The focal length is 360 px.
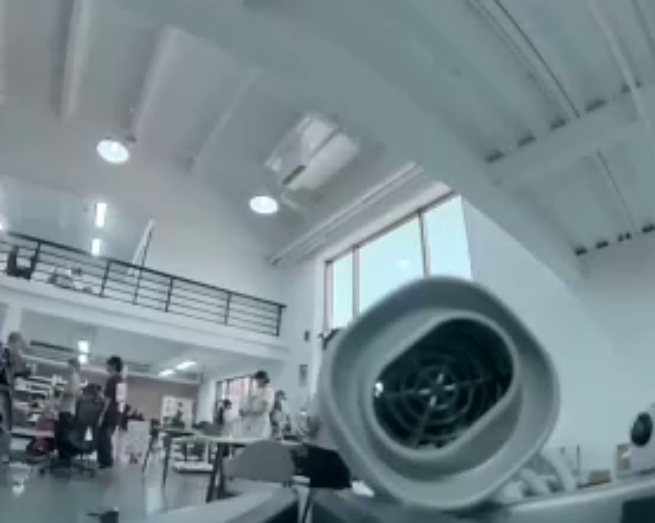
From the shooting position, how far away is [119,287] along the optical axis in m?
6.384

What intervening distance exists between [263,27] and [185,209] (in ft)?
21.650

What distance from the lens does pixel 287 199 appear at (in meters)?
7.298

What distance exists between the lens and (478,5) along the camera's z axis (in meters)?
1.489

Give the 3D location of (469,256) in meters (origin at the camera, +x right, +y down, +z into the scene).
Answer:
(1.930, -0.093, 4.730)

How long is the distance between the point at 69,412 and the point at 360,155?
6153 millimetres

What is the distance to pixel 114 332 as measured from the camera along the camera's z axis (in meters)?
6.265

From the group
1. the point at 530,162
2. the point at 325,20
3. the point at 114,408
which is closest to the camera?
the point at 325,20

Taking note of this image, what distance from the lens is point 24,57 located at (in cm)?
459.7

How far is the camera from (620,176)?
7.825ft

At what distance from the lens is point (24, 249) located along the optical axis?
5.492 metres

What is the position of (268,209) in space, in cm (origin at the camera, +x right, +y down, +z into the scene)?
(-112.8, -101.6, 682.8)

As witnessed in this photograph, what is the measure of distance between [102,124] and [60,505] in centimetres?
682.7

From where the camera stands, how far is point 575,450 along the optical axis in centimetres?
264.2

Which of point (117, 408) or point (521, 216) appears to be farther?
point (117, 408)

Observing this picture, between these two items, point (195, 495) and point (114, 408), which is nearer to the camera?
point (195, 495)

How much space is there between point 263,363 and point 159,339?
2.278 meters

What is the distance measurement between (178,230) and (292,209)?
2.542 metres

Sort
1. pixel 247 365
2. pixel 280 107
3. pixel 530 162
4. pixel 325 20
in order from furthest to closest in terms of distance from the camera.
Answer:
1. pixel 247 365
2. pixel 280 107
3. pixel 530 162
4. pixel 325 20

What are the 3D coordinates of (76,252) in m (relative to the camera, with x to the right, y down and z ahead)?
(-4.708, -0.305, 5.881)

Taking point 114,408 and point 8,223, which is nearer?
point 114,408

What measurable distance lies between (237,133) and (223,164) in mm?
918

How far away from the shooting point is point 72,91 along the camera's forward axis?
543.2cm
